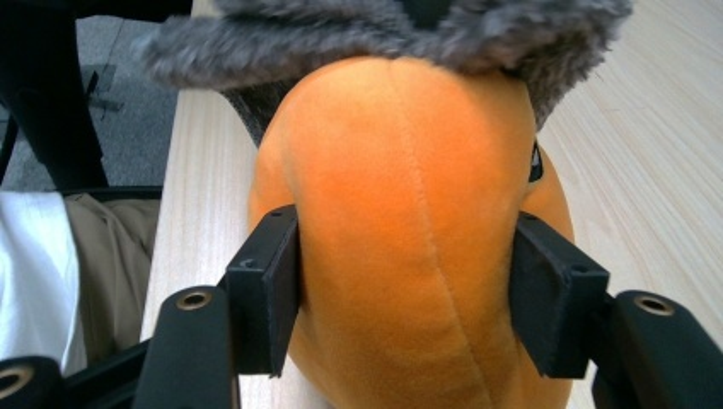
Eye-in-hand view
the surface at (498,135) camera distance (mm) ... 80
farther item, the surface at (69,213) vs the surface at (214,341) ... surface at (69,213)
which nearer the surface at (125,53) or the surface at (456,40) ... surface at (456,40)
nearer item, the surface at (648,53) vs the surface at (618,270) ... surface at (618,270)
